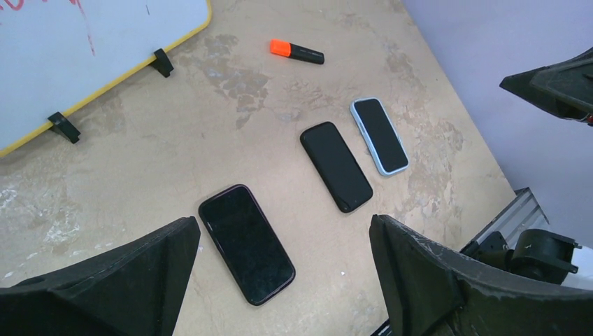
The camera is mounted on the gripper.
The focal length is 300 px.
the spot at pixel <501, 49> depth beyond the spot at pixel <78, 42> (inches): 13.2
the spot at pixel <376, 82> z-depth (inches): 24.6
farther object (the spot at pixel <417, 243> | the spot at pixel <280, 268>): spot at pixel <280, 268>
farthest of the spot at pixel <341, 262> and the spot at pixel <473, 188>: spot at pixel <473, 188>
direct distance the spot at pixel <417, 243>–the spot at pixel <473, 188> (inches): 25.5
